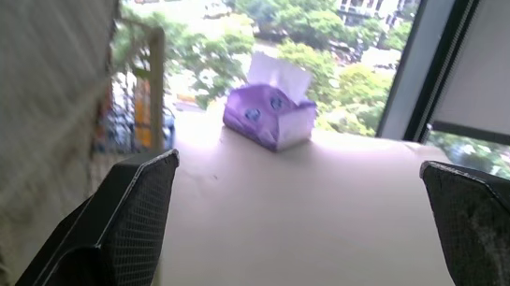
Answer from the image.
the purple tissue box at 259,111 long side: 145 millimetres.
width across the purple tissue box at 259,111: 86 millimetres.
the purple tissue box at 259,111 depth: 531 millimetres.
